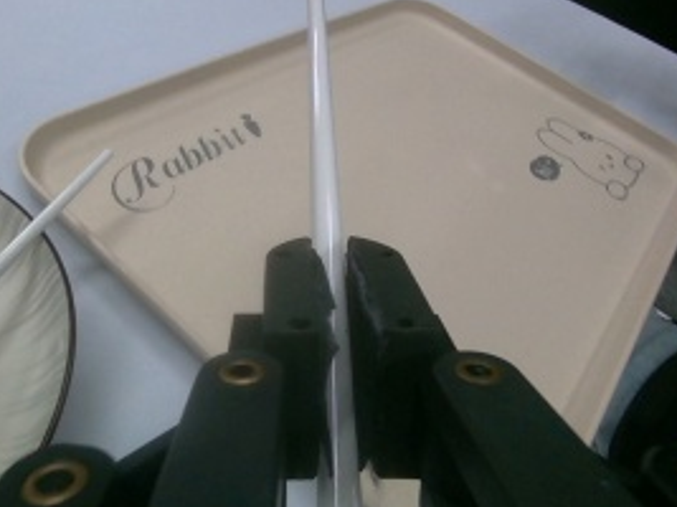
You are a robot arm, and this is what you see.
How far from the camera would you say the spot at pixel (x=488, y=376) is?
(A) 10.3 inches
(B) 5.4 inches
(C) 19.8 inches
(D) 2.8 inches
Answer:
D
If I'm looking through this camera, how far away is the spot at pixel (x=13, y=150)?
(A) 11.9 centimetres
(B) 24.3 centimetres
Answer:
B
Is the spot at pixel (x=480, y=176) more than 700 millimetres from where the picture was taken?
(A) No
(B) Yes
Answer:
A
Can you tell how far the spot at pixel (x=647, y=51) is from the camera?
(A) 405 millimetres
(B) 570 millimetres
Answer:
B
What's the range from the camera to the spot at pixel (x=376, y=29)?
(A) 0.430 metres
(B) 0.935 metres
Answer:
A
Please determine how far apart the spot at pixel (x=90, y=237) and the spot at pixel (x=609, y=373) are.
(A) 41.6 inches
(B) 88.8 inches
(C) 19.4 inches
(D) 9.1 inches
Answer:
D
